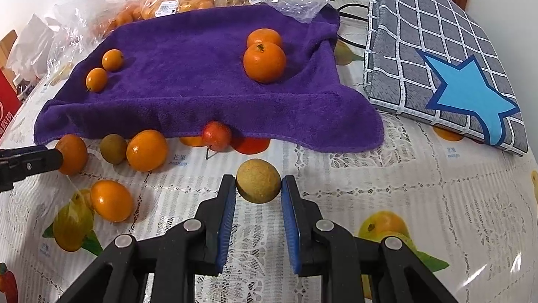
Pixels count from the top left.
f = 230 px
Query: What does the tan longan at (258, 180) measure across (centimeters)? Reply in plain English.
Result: Side to side, the width of the tan longan at (258, 180) is about 2.4 centimeters.
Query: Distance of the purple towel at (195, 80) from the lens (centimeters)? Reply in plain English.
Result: The purple towel at (195, 80) lies at roughly 24.2 centimeters from the camera.
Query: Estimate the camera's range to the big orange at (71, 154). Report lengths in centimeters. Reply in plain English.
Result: The big orange at (71, 154) sits 15.9 centimeters from the camera.
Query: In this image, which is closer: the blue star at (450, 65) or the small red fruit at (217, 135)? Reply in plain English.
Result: The blue star at (450, 65) and the small red fruit at (217, 135) differ in depth, and the closer of them is the small red fruit.
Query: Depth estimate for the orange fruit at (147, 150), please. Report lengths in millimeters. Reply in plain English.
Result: The orange fruit at (147, 150) has a depth from the camera of 160 millimeters.
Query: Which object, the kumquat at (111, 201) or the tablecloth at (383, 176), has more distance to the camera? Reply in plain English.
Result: Given the kumquat at (111, 201) and the tablecloth at (383, 176), the farther one from the lens is the tablecloth.
